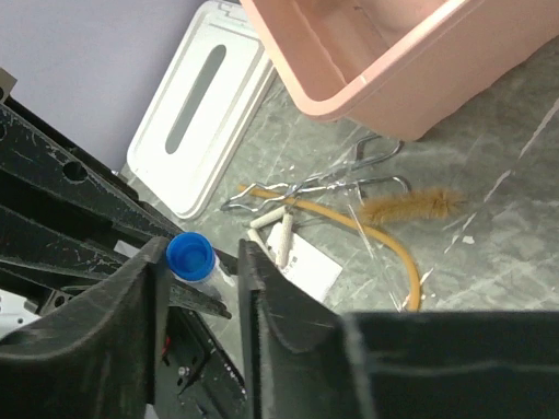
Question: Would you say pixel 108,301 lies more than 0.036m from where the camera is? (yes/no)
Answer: yes

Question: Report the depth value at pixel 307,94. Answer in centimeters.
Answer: I'd estimate 35.5cm.

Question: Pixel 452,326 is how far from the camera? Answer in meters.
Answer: Approximately 0.037m.

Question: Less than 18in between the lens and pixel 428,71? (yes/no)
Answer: yes

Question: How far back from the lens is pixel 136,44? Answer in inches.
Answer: Roughly 27.4in.

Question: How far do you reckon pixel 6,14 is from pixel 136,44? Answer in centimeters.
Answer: I get 18.8cm.

